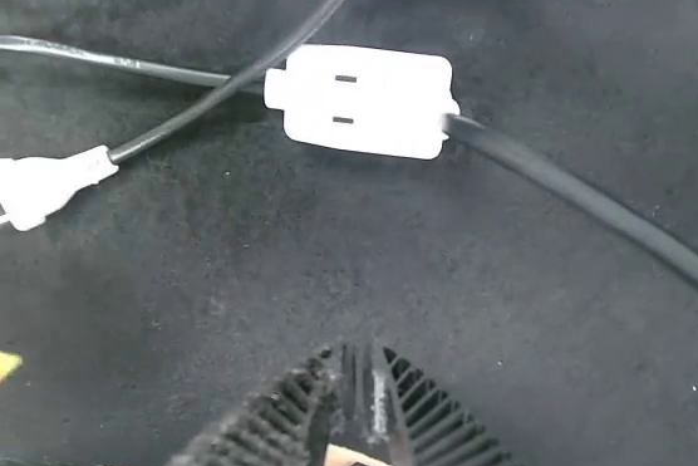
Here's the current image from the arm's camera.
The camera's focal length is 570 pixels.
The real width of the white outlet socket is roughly three centimetres.
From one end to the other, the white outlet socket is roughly six centimetres.
